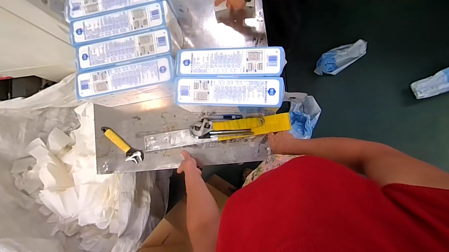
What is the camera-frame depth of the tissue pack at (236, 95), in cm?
68.0
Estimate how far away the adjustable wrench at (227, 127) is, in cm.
74.1
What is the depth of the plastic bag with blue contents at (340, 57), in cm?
138.5
